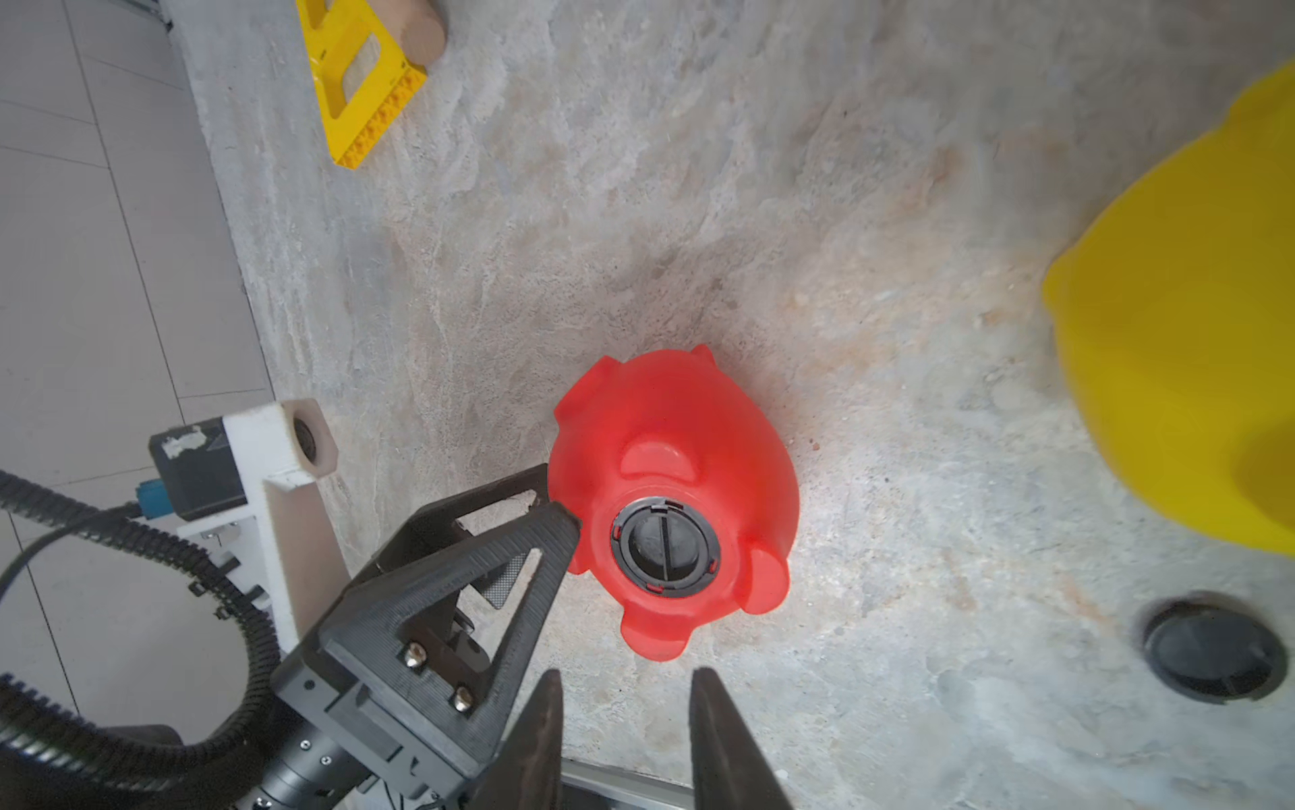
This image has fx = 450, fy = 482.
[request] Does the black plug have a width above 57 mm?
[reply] No
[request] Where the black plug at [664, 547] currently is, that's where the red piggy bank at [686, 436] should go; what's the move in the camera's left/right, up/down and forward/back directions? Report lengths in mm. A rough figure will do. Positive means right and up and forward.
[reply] -7, -41, 17
